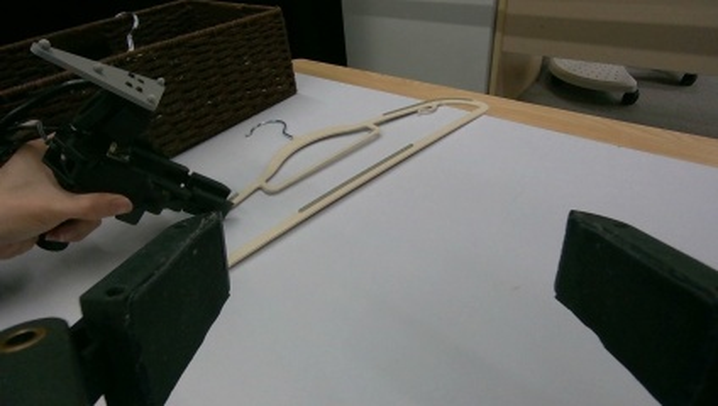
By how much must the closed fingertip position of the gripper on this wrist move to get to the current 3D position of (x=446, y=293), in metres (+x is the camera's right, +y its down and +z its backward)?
(0.052, 0.057, -0.143)

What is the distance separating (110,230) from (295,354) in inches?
9.41

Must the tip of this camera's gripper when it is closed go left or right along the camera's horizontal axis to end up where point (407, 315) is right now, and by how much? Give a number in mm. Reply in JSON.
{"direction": "right", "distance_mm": 24}

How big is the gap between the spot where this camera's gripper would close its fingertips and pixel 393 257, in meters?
0.178

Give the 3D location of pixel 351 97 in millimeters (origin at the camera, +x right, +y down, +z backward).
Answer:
(-10, -151, -527)

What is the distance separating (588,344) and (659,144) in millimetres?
292

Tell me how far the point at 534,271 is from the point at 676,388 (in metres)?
0.206

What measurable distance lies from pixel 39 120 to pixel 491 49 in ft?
4.724

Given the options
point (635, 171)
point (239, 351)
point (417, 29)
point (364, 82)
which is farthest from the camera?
point (417, 29)

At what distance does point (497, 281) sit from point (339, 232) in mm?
130

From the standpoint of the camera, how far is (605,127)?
427mm

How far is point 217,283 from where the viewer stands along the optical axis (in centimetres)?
8.9

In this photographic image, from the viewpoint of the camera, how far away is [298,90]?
0.571m

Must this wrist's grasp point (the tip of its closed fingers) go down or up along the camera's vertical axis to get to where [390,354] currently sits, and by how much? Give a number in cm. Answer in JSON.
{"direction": "down", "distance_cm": 8.7}

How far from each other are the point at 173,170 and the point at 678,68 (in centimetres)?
143.9

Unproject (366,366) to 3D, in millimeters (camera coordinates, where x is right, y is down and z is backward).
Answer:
(5, 99, -222)

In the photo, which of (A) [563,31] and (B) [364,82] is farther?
(A) [563,31]

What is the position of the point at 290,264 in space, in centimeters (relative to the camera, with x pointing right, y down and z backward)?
(-5.4, 4.9, -29.2)

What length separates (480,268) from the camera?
0.268 metres

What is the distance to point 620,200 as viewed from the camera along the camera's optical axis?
1.004ft

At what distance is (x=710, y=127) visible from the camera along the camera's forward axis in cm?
139.7

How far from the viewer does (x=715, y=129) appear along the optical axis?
1.387 m

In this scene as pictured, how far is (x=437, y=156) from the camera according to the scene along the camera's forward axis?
38.6cm

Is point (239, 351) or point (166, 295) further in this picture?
point (239, 351)

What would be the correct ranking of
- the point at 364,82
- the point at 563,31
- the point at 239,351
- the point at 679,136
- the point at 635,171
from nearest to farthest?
the point at 239,351, the point at 635,171, the point at 679,136, the point at 364,82, the point at 563,31

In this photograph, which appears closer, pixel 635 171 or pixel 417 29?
pixel 635 171

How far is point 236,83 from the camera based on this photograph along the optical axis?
0.476 metres
